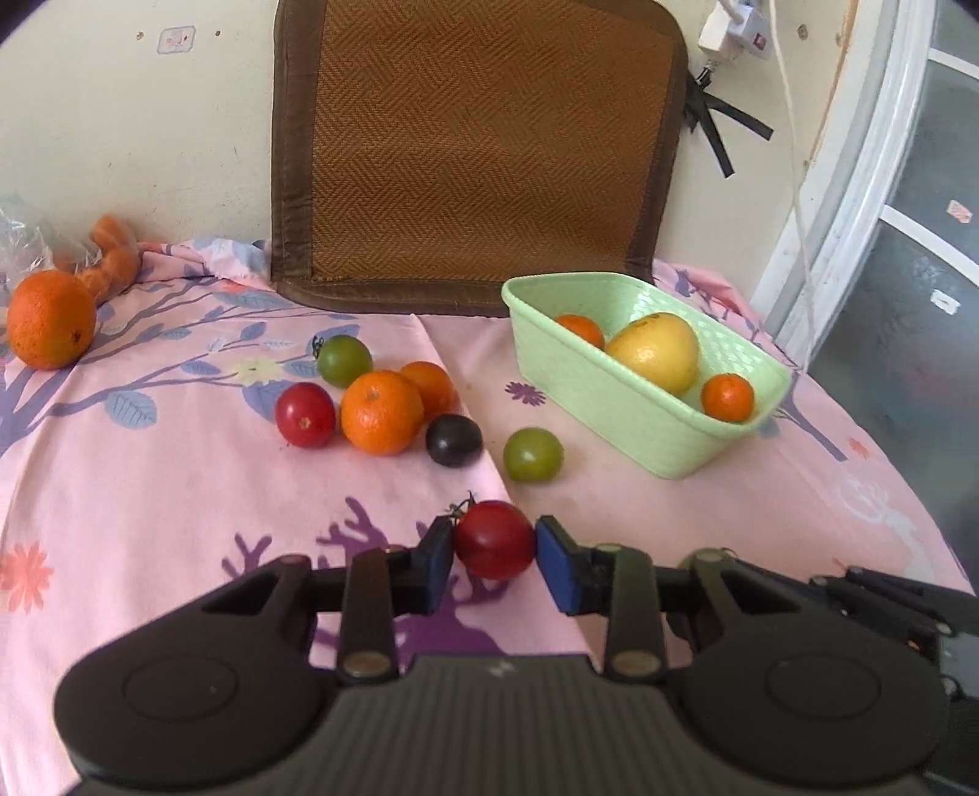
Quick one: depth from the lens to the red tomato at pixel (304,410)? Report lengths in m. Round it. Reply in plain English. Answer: Approximately 0.18m.
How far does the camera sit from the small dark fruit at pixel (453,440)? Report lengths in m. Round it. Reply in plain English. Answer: Roughly 0.20m from the viewpoint.
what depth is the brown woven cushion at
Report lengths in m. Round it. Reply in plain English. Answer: The depth is 0.34m.
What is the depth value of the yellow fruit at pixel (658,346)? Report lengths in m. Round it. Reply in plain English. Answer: I'd estimate 0.25m.
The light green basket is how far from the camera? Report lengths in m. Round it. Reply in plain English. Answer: The depth is 0.22m.
